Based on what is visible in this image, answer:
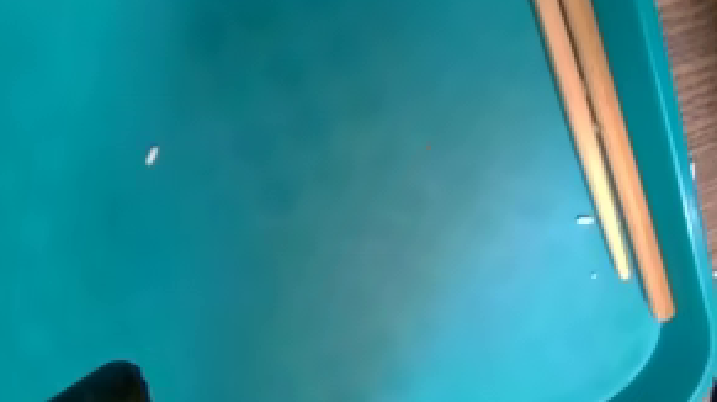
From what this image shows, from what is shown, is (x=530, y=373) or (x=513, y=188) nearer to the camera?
(x=513, y=188)

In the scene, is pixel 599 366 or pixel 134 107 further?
pixel 599 366

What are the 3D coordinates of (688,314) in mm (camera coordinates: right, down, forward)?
(108, 37, 256)

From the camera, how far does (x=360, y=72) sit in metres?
0.224

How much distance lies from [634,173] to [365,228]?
83 mm

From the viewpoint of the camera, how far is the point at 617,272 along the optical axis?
0.257 metres

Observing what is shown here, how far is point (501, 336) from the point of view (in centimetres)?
26.9

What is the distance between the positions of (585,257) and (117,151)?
0.479 ft

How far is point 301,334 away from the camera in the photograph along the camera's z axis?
26.6 centimetres

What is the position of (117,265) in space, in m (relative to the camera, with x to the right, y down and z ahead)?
(-0.072, 0.019, 0.252)

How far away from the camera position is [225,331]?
0.871ft

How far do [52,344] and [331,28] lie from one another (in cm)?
13.6

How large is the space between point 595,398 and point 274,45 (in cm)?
16.7

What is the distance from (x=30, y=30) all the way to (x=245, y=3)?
0.186ft

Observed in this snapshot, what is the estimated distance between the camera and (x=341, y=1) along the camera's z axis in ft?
0.701

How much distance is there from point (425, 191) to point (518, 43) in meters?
0.053

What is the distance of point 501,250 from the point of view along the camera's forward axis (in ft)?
0.829

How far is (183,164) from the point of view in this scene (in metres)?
0.236

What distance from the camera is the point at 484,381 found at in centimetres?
27.8

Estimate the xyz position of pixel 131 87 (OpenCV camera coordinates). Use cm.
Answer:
(-6.2, -3.2, 22.5)

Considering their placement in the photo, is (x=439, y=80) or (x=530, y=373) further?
(x=530, y=373)
